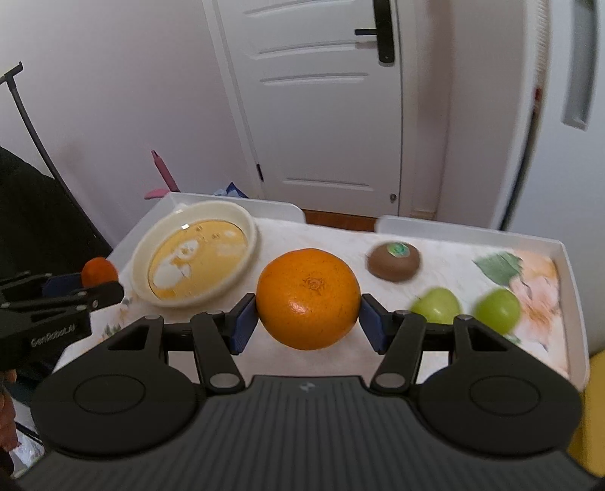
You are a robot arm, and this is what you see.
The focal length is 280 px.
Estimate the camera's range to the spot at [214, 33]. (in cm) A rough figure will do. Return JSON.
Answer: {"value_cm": 100}
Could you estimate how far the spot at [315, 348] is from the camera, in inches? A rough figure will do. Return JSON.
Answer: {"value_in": 5}
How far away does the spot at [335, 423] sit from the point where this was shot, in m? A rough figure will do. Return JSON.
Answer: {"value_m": 0.04}
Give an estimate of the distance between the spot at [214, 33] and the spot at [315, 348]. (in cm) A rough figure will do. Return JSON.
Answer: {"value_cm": 138}
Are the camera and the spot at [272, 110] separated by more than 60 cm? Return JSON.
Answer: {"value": true}
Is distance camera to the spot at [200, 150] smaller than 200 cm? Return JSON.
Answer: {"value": true}
